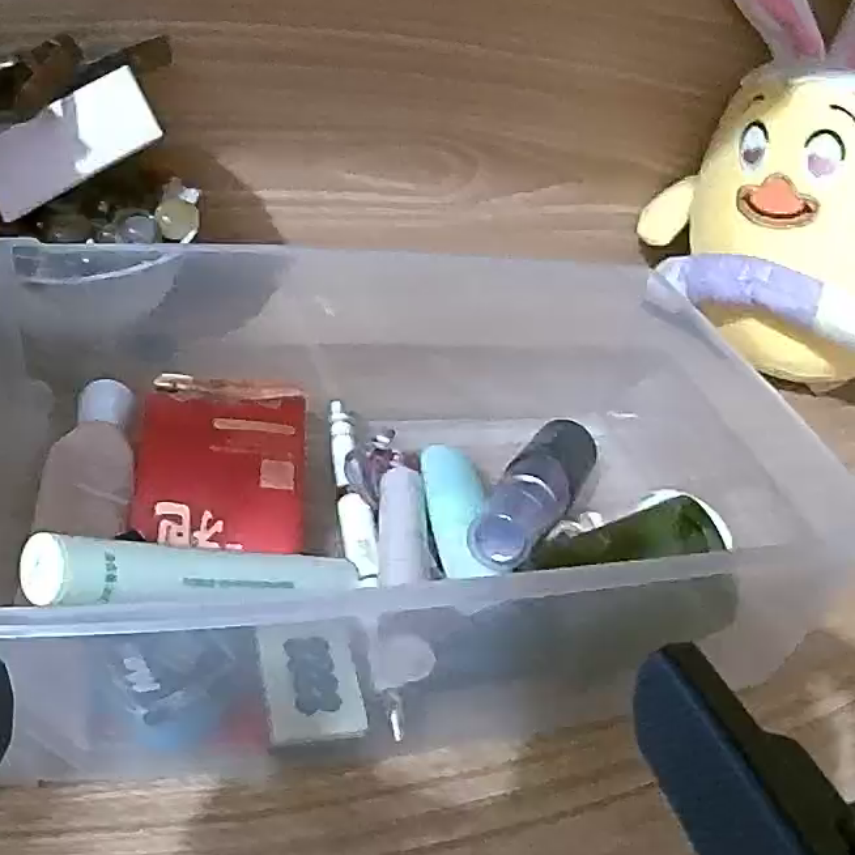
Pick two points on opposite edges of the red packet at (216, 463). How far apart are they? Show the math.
Actual size ≈ 5.6 cm
Opposite edges: (135, 457), (307, 470)
Size in pixels = √((307 - 135)² + (470 - 457)²) = 172 px
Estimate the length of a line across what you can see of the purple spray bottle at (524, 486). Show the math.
Actual size ≈ 2.5 cm
Opposite edges: (503, 469), (565, 519)
Size in pixels = √((565 - 503)² + (519 - 469)²) = 80 px
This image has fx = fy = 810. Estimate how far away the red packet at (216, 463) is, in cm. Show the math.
Depth = focal length · actual size / size in pixels = 810 · 5.6 / 172 = 26.4 cm
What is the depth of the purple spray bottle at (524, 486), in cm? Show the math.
Depth = focal length · actual size / size in pixels = 810 · 2.5 / 80 = 25.3 cm
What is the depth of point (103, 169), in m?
0.30
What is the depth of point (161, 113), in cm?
36.0
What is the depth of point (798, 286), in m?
0.33
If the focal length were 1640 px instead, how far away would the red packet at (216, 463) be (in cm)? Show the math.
Depth = focal length · actual size / size in pixels = 1640 · 5.6 / 172 = 53.4 cm
